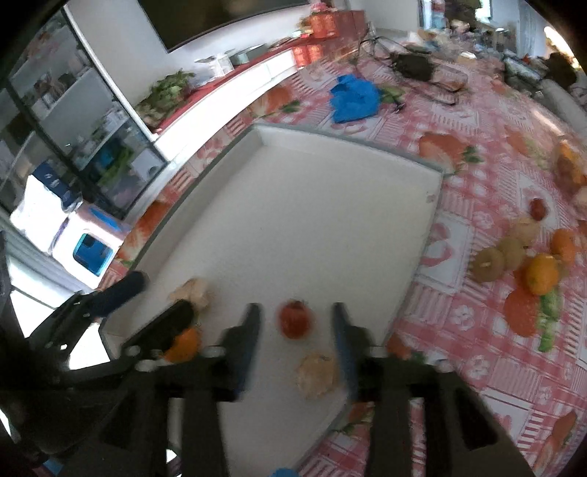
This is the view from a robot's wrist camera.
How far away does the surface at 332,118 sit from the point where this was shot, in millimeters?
258 millimeters
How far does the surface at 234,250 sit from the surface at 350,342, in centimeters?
14 centimeters
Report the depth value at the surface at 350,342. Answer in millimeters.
87 millimeters
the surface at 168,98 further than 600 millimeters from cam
yes
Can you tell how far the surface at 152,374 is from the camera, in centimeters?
6 centimeters
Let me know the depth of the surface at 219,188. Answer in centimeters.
23 centimeters
